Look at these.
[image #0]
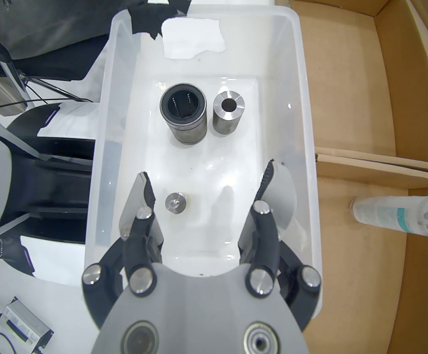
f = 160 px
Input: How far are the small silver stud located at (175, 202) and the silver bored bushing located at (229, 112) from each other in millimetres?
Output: 125
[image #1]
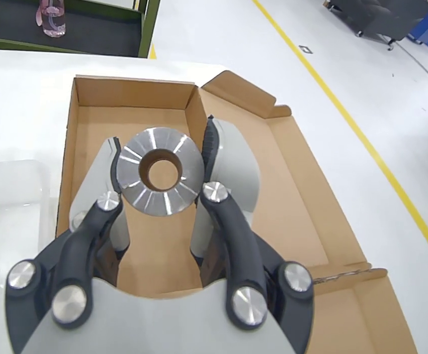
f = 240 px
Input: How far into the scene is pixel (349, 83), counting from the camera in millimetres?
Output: 2184
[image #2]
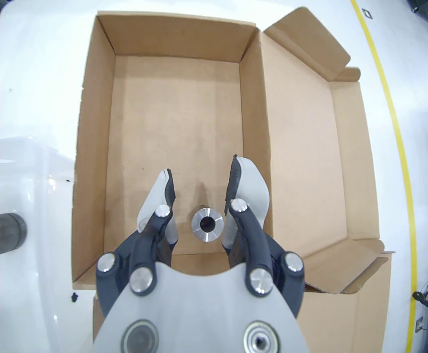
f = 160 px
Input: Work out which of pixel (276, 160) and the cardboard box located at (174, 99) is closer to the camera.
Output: pixel (276, 160)
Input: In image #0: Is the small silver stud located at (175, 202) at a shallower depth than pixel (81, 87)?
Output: Yes
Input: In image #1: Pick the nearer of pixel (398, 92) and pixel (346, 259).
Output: pixel (346, 259)
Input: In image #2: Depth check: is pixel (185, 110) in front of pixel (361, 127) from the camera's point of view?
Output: Yes
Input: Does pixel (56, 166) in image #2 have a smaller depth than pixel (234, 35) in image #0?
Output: No
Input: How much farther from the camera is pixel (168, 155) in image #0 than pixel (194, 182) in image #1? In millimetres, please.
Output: 124
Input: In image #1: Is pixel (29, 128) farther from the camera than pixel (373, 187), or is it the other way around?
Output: pixel (373, 187)
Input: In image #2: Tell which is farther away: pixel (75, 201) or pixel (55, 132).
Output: pixel (55, 132)
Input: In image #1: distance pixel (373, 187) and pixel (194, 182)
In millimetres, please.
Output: 1741
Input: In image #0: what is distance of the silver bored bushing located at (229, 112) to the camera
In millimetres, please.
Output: 192
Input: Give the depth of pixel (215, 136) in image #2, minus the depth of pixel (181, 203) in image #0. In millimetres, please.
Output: 60
